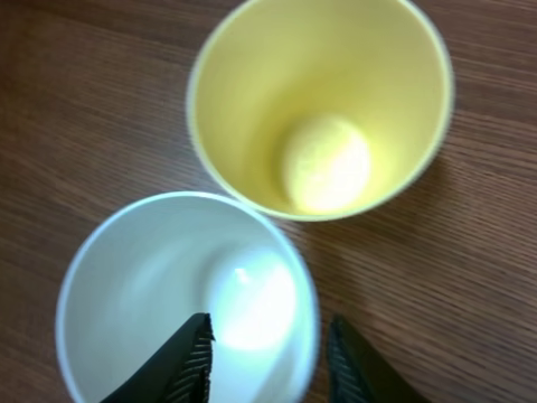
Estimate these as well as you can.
What is the current distance between the fingertips and the white bowl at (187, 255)?
3.0 inches.
Looking at this frame, how far are the fingertips from the yellow cup?
4.6 inches.
